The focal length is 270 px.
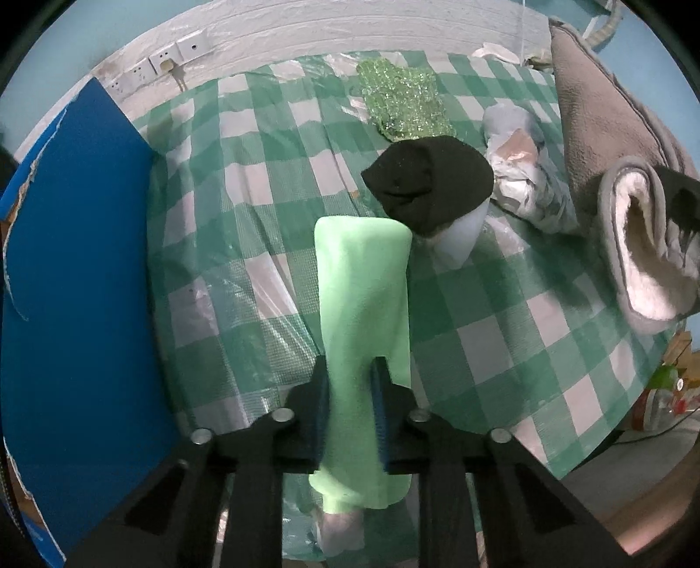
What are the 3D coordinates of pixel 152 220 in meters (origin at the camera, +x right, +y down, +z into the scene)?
(-0.146, -0.056, 0.156)

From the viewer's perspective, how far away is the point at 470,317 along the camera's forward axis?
5.84 inches

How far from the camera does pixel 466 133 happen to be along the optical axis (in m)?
0.189

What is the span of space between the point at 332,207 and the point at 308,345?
0.083m

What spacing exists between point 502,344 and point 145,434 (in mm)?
208

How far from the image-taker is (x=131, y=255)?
130mm

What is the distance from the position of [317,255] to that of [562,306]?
175 millimetres

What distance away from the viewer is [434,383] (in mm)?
135

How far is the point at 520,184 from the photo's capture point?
0.141 metres

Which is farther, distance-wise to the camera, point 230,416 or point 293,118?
point 293,118

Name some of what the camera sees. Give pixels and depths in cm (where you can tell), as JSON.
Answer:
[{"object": "green checked tablecloth", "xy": [262, 174], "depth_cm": 15.4}, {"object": "black sock", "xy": [429, 179], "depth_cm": 12.1}, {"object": "blue-sided cardboard box", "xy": [74, 284]}, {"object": "light green rolled cloth", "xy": [362, 284], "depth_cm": 12.1}, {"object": "grey fleece-lined slipper", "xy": [638, 244]}]

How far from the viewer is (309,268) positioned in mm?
143

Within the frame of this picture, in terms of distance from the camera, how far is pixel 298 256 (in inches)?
5.65

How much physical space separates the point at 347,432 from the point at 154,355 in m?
0.123

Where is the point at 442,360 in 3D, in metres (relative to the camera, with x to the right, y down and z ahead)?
(0.052, 0.037, 0.140)

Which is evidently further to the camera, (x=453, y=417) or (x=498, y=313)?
(x=498, y=313)

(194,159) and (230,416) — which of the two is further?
(194,159)

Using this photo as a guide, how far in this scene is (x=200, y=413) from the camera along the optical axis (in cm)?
11.9
